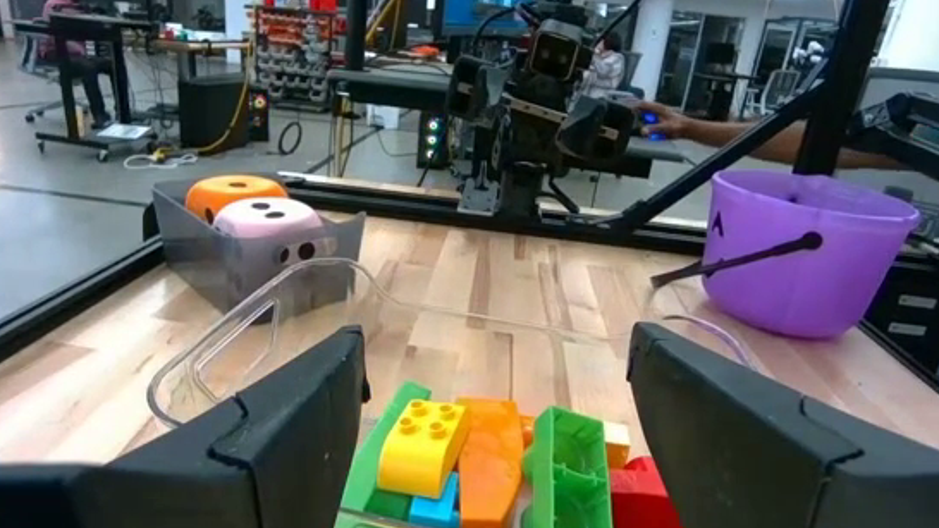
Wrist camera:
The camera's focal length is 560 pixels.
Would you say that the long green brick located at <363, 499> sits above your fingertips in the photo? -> No.
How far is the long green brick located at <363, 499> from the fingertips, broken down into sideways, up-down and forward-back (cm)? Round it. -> 5 centimeters left, 14 centimeters down, 11 centimeters forward.
